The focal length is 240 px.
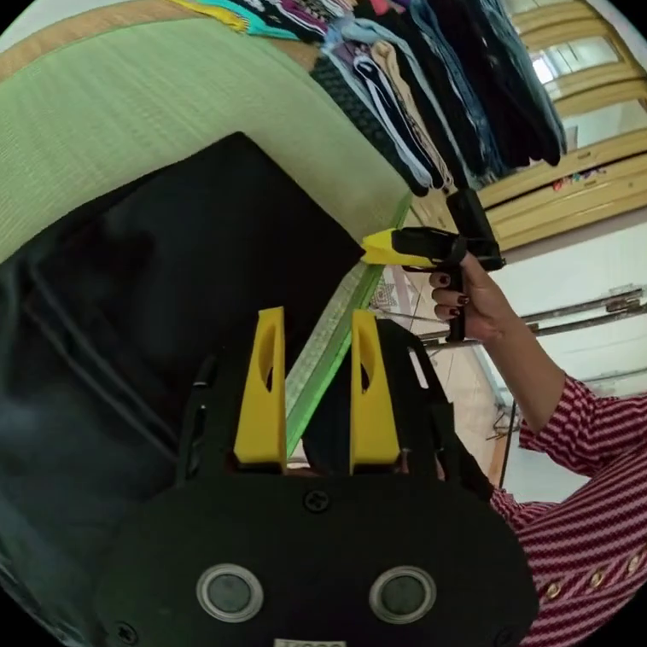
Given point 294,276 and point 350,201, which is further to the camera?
point 350,201

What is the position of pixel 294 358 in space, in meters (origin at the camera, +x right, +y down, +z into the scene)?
(-0.025, 0.031, 0.211)

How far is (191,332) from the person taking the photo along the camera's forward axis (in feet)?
0.51

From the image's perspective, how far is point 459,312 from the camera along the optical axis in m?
0.26

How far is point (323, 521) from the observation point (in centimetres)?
4.3

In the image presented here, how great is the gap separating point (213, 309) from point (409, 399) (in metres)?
0.15

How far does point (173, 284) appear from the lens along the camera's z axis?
15.2 cm

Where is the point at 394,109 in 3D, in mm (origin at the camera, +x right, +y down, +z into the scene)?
(137, -400, 335)

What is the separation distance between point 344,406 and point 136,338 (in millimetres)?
186

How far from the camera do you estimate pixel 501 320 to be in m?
0.25

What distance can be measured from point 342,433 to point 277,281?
0.15 meters

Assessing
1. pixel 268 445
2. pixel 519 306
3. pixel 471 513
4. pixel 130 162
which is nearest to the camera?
pixel 471 513

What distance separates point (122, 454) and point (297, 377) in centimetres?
15.6

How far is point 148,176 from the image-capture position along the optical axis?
0.487 ft

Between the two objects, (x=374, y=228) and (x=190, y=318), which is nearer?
(x=190, y=318)

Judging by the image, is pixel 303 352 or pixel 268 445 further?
pixel 303 352

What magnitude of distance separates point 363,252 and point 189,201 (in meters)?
0.18

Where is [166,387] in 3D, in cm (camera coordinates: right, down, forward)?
(-10.8, 4.4, 14.2)

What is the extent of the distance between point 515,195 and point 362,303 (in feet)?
4.07

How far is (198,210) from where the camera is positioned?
16.5 cm

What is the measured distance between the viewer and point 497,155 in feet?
1.10

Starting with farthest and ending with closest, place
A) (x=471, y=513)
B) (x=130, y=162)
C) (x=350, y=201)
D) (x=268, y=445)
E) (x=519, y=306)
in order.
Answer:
(x=519, y=306) > (x=350, y=201) > (x=130, y=162) > (x=268, y=445) > (x=471, y=513)

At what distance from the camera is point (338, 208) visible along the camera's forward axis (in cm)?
29.5
